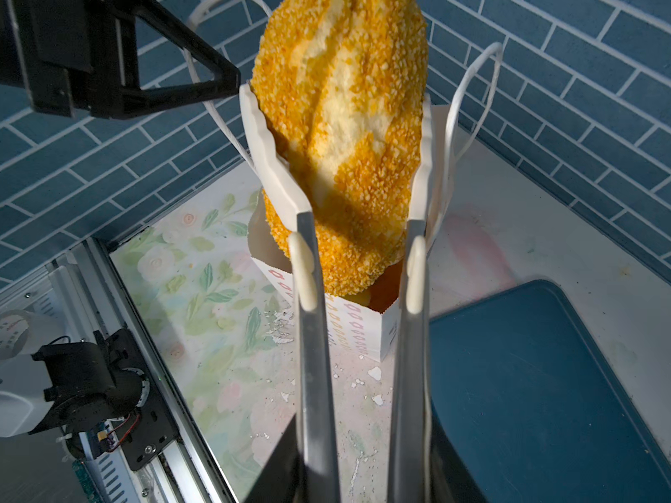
What distance separates the spot at (667, 440) from the camera? Report lengths in centimeters.
Answer: 34.2 cm
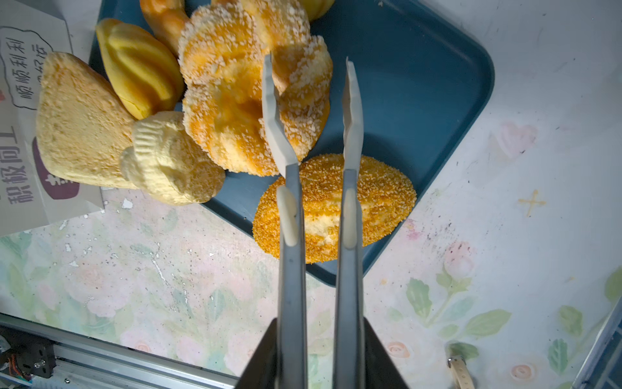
What distance separates the spot at (507, 217) from the camera? Report lengths in centimeters.
Answer: 23.6 cm
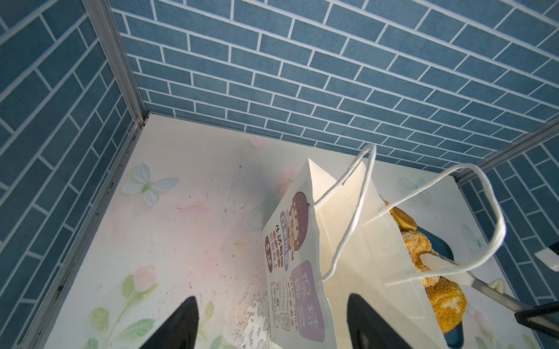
What distance separates the spot at (455, 105) from the camera? Report lengths in centimeters.
Answer: 56.6 cm
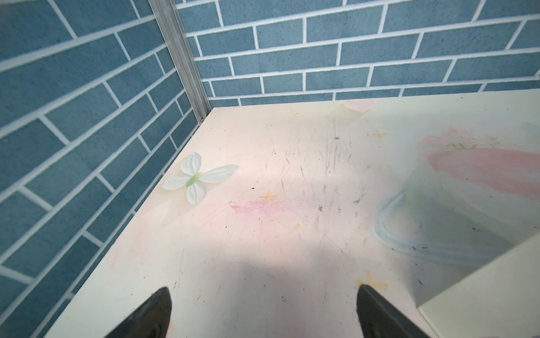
What distance separates the spot at (443, 122) from the camera? Report lengths in centimeters.
Answer: 28.6 cm
